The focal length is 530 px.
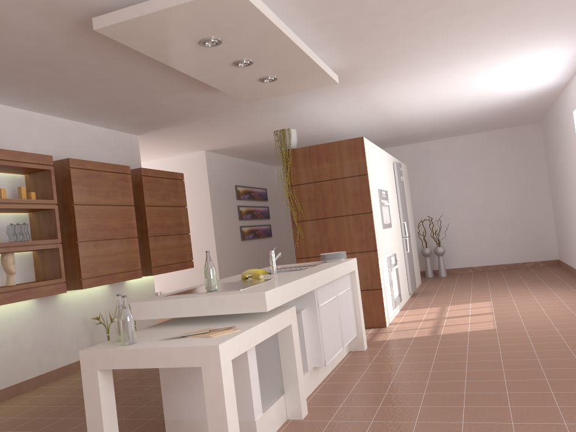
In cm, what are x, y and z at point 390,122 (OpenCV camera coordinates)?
(148, -134, 762)

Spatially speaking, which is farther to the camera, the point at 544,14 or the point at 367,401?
the point at 544,14

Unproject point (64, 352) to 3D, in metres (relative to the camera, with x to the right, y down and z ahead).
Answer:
(-2.10, 1.28, 4.95)

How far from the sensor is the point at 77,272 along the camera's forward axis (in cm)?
478

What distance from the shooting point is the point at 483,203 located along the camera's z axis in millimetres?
9577

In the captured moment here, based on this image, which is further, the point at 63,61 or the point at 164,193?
the point at 164,193

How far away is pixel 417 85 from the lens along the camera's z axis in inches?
224

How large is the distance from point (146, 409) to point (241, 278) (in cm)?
109

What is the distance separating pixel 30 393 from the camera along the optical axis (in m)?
4.42

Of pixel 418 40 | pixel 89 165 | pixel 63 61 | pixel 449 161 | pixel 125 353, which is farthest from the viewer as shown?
pixel 449 161

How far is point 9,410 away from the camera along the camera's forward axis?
13.0 ft

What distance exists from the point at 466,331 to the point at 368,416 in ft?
7.26

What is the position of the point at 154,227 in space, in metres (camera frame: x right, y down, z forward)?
(-1.50, 0.12, 5.93)

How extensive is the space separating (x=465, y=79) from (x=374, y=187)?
4.94 feet

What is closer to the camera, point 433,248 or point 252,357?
point 252,357

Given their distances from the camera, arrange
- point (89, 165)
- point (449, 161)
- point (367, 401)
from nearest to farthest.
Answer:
point (367, 401), point (89, 165), point (449, 161)

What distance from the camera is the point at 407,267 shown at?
7367 mm

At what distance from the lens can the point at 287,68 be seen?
414cm

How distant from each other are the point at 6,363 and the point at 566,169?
715 centimetres

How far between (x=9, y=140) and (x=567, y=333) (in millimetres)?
5039

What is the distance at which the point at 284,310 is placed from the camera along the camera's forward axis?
302 centimetres

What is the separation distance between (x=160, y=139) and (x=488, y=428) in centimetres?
544

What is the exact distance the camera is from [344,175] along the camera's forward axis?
5.61m
